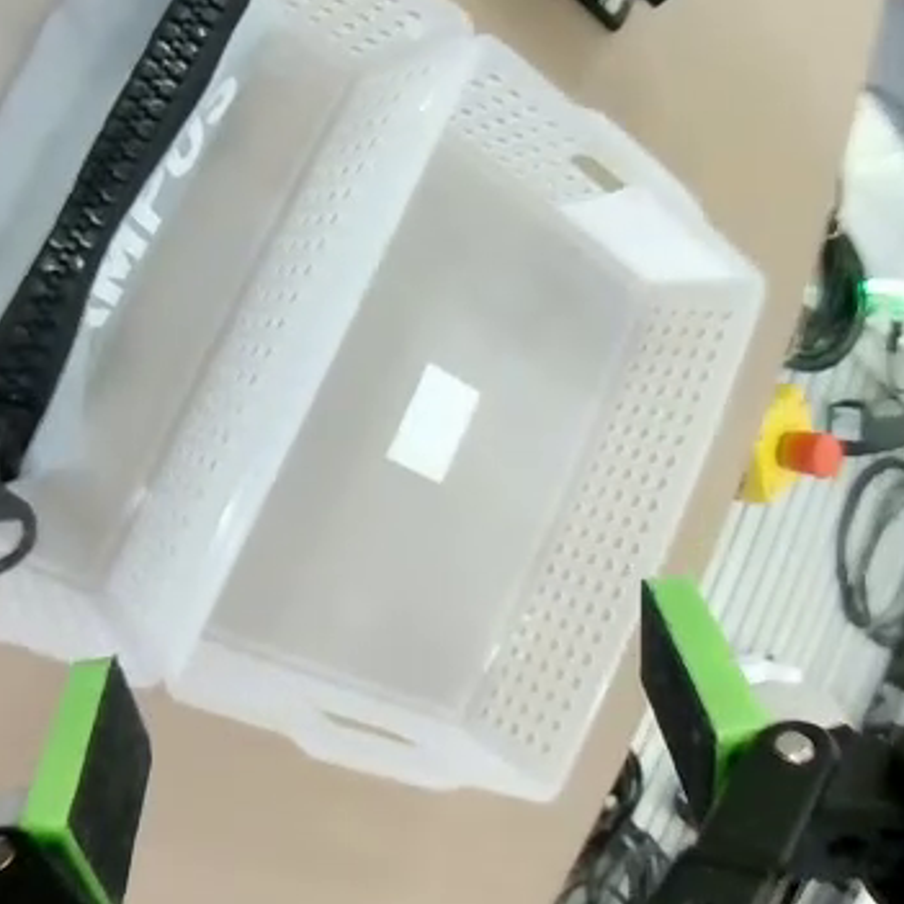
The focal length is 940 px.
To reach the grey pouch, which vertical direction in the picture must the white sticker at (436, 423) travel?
up
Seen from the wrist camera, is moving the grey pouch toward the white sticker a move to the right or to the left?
right
